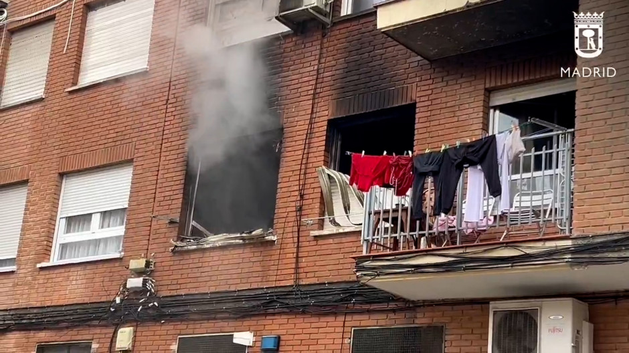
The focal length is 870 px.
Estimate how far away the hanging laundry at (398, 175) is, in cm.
807.8
